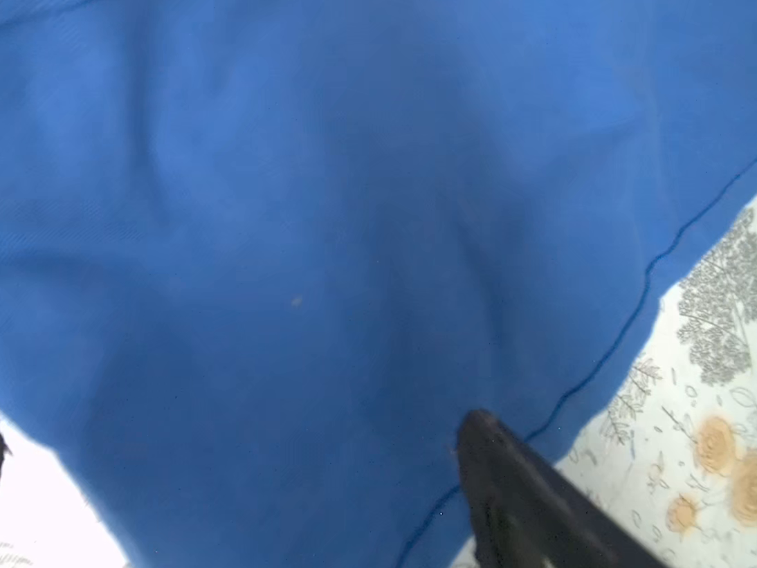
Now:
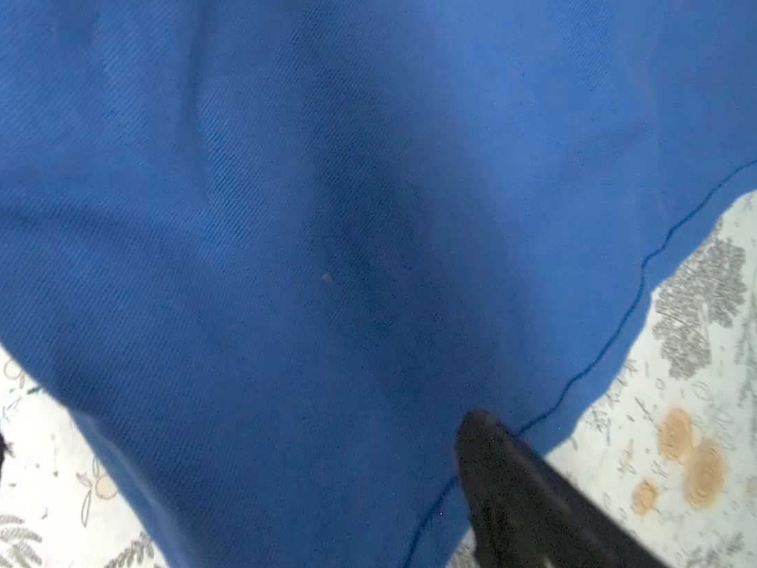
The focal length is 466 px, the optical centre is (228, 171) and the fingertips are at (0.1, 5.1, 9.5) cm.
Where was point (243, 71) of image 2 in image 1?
[191, 108]
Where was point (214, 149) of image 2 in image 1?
[170, 183]
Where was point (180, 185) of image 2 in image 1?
[139, 221]
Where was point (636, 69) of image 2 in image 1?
[624, 62]
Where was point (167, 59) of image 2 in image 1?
[107, 108]
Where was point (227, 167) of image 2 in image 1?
[186, 199]
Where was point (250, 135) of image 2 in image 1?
[204, 170]
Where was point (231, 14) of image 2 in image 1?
[173, 57]
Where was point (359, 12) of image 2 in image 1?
[312, 38]
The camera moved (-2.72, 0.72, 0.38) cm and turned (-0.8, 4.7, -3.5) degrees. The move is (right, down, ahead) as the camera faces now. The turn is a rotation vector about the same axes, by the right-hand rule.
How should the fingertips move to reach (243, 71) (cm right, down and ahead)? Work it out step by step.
Match in image 1: (191, 108)
Lens distortion: small
With the camera's turn undone = (191, 108) rotated by (0.8, -4.7, 3.5) degrees = (156, 97)
Parallax in x = 156 − 243 = -87 px
Pixels from centre = 156 − 228 = -72 px
Depth = (focal length × move right − pixels from centre × move ahead) / parallax = (466 × (-2.72) − (-72) × 0.38) / (-87) = (-1267.52 − (-27.36)) / (-87) = -1240.16 / (-87) = 14.3 cm
Right of the camera ≈ 0.5 cm
Down from the camera ≈ -2.9 cm
From the fingertips = (right, down, depth) − fingertips = (0.5, -2.9, 14.3) − (0.1, 5.1, 9.5) = (0.4, -8.0, 4.8) cm
Is that point where the fingertips would close? no
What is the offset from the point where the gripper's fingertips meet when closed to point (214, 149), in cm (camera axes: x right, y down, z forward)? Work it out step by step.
Match in image 1: (170, 183)
Lens distortion: small
With the camera's turn undone = (170, 183) rotated by (0.8, -4.7, 3.5) degrees = (130, 172)
Parallax in x = 130 − 214 = -84 px
Pixels from centre = 130 − 228 = -98 px
Depth = (focal length × move right − pixels from centre × move ahead) / parallax = (466 × (-2.72) − (-98) × 0.38) / (-84) = (-1267.52 − (-37.24)) / (-84) = -1230.28 / (-84) = 14.6 cm
Right of the camera = (x − centre x) × depth / focal length = (214 − 228) × 14.6 / 466 = -0.4 cm
Down from the camera = (y − centre y) × depth / focal length = (149 − 171) × 14.6 / 466 = -0.7 cm
From the fingertips = (right, down, depth) − fingertips = (-0.4, -0.7, 14.6) − (0.1, 5.1, 9.5) = (-0.5, -5.8, 5.1) cm
Is that point where the fingertips would close? no
